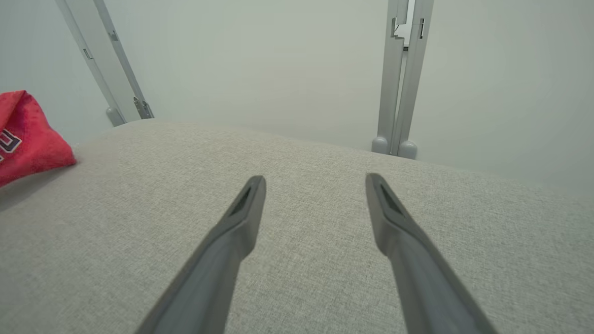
Please report the distance between the lens and the spot at 314,302. A rough figure will do. Spell it out. Answer: seven inches
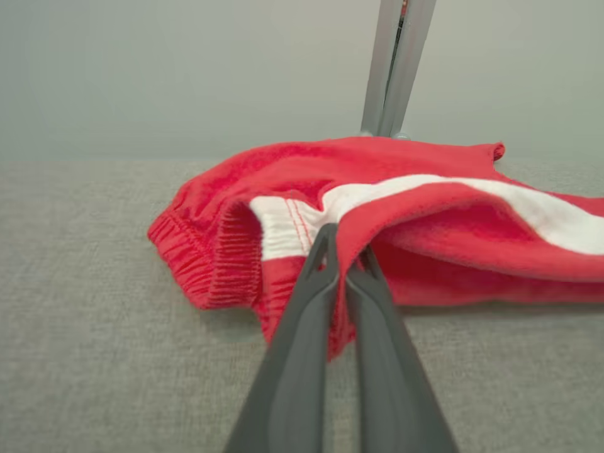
Please report the distance between the lens and the bare pale wall at 117,75. A rough figure will do. Spell it out. Answer: eighteen inches
